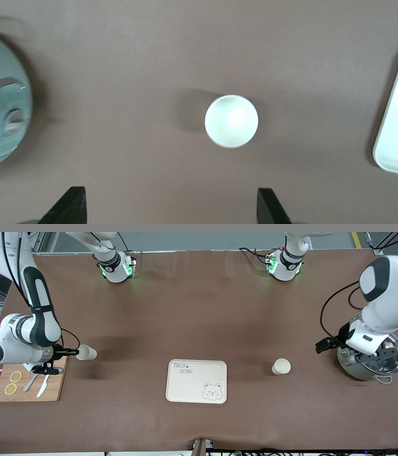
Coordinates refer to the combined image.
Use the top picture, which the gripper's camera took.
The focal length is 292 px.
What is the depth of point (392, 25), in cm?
48.5
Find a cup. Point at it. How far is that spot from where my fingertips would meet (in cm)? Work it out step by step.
Where the fingertips would meet: pixel (171, 203), depth ≈ 16.4 cm
Cup: pixel (232, 121), depth ≈ 43.3 cm
Forward = object depth - fingertip depth = 43.3 - 16.4 = 26.9 cm
Right of the fingertips ≈ 7.3 cm
Down from the fingertips ≈ -2.1 cm
Total distance = √(forward² + right² + down²) = √(26.9² + 7.3² + (-2.1)²) = 28.0 cm
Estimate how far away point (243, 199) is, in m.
0.52
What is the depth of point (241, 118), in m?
0.43
